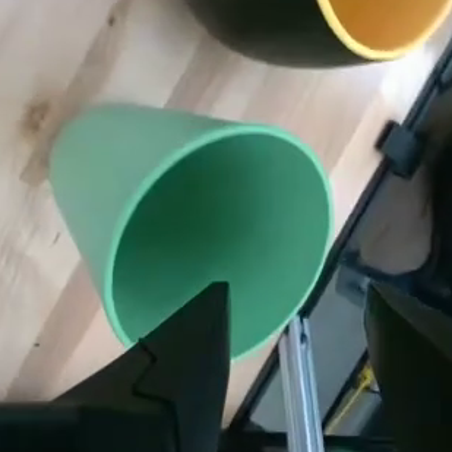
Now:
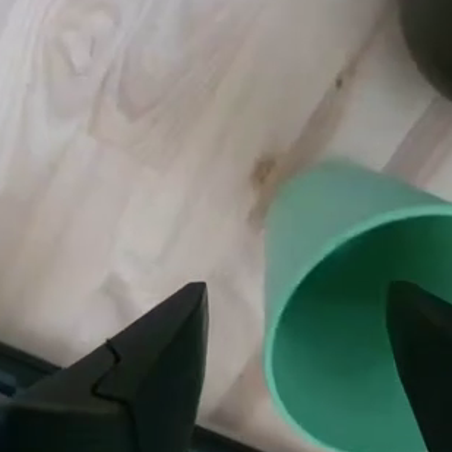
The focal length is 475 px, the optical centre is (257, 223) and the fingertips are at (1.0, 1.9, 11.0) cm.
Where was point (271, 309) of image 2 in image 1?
[98, 256]
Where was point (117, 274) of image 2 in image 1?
out of view
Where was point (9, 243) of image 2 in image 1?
out of view
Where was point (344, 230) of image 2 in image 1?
[163, 159]
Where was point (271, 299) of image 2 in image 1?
[89, 246]
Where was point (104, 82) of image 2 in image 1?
out of view
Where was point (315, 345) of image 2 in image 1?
[144, 293]
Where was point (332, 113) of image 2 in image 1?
[107, 52]
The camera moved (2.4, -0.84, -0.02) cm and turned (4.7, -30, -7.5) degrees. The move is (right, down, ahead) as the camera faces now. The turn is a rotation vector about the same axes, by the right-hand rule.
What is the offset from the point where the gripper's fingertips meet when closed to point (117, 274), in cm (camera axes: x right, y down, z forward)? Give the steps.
Same point in image 1: out of view, so can't triangulate
Depth ≈ 25.3 cm
Right of the camera = (x - centre x) · depth / focal length = (117 - 257) · 25.3 / 475 = -7.5 cm
Down from the camera = (y - centre y) · depth / focal length = (274 - 223) · 25.3 / 475 = 2.7 cm
From the fingertips = (right, down, depth) - fingertips = (-7.5, 2.7, 25.3) - (1.0, 1.9, 11.0) = (-8.5, 0.8, 14.3) cm
Is that point where the fingertips would close? no
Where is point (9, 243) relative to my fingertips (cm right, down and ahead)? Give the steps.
Same point in image 1: out of view, so can't triangulate
Depth ≈ 24.2 cm
Right of the camera = (x - centre x) · depth / focal length = (9 - 257) · 24.2 / 475 = -12.6 cm
Down from the camera = (y - centre y) · depth / focal length = (243 - 223) · 24.2 / 475 = 1.0 cm
From the fingertips = (right, down, depth) - fingertips = (-12.6, 1.0, 24.2) - (1.0, 1.9, 11.0) = (-13.6, -0.9, 13.2) cm
Is that point where the fingertips would close? no
